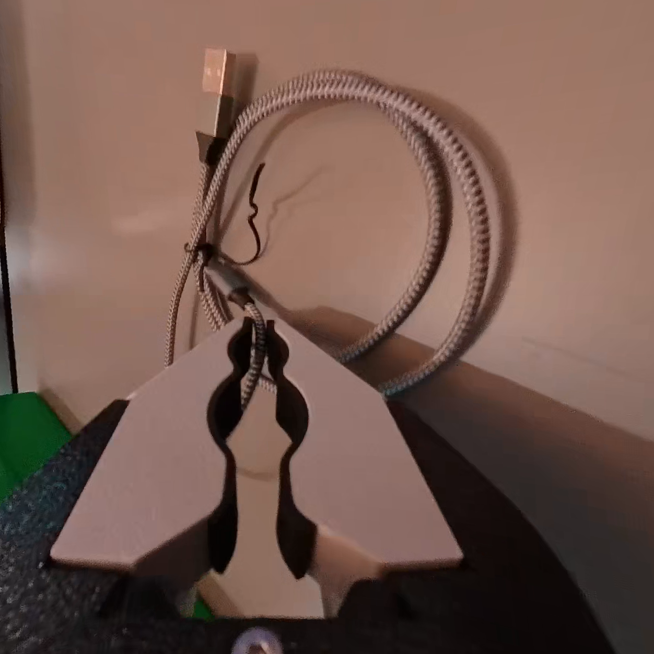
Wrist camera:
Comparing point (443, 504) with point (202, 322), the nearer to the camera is point (443, 504).
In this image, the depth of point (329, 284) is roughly 14.5 centimetres.
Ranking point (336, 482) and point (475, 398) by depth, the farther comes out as point (475, 398).
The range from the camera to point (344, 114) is 13.5 centimetres.
